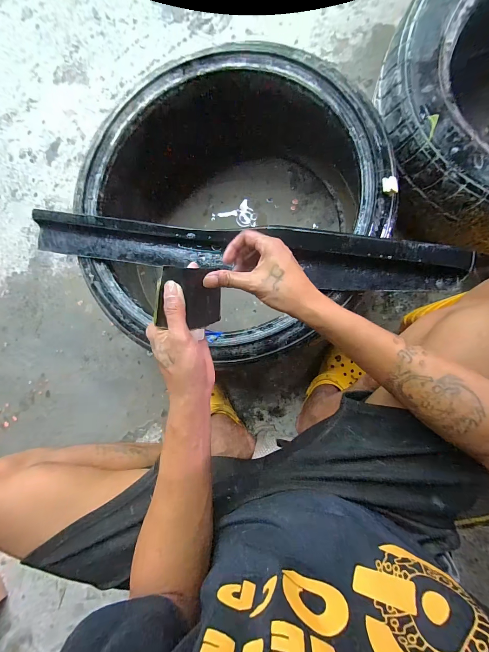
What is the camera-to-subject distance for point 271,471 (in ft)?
1.38

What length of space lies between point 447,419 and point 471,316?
0.12 metres

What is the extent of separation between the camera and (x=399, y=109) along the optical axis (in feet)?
1.64

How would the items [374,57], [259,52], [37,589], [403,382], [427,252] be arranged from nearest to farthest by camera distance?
1. [403,382]
2. [427,252]
3. [259,52]
4. [374,57]
5. [37,589]

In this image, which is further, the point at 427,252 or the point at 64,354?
the point at 64,354

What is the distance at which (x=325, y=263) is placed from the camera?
1.488ft

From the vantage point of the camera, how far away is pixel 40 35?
916 millimetres

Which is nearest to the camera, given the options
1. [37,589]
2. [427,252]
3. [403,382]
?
[403,382]

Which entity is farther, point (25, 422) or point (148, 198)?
point (25, 422)

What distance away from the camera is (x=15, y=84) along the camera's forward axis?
930 mm

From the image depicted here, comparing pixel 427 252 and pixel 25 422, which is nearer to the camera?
pixel 427 252

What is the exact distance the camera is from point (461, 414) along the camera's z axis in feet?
0.89

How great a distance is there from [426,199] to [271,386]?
0.52 m

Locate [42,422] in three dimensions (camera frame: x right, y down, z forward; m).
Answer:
(-0.606, 0.289, 0.847)

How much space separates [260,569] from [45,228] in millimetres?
668

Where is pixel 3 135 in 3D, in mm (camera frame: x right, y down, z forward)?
(-797, -629, 931)

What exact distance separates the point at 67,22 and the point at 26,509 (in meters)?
1.35

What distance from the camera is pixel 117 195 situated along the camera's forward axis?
69.3cm

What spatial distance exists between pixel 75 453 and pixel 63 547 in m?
0.13

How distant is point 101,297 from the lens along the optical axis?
0.55 meters

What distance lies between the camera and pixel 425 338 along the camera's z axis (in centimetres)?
36.5

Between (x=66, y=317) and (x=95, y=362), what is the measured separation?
0.17 metres

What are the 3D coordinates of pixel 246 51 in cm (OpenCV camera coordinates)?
(0.3, -51.7, 53.2)
